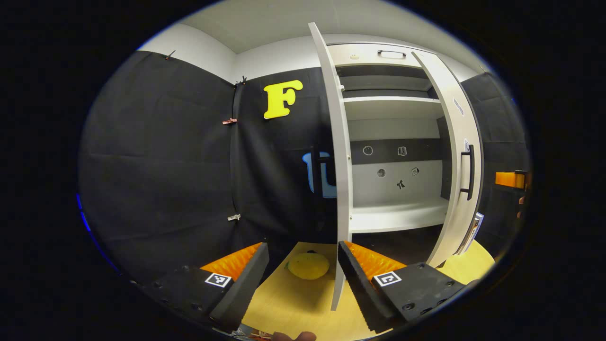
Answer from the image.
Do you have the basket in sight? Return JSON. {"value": false}
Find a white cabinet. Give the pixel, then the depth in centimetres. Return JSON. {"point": [398, 216], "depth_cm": 46.8}
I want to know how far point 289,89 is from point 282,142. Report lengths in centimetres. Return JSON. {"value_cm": 47.5}
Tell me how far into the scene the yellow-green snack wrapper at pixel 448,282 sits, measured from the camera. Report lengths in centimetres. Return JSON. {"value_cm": null}
